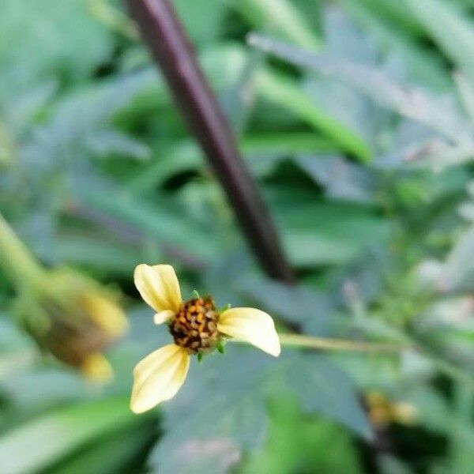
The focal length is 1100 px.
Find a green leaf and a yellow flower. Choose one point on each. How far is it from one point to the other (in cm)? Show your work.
Green leaf: pixel (309, 111), depth ≈ 20.5 cm
Yellow flower: pixel (189, 334), depth ≈ 10.6 cm
Offset across the image ≈ 3.7 cm
Depth offset = 20.5 - 10.6 = 9.9 cm
Distance = sqrt(offset across the image^2 + depth offset^2) = sqrt(3.7^2 + 9.9^2) = 10.6 cm
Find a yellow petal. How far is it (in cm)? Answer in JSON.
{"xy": [159, 377], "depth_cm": 10.2}
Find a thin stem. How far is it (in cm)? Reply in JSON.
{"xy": [337, 344], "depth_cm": 12.1}
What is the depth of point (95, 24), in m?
0.25
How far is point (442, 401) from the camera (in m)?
0.19
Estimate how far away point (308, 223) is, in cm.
22.1
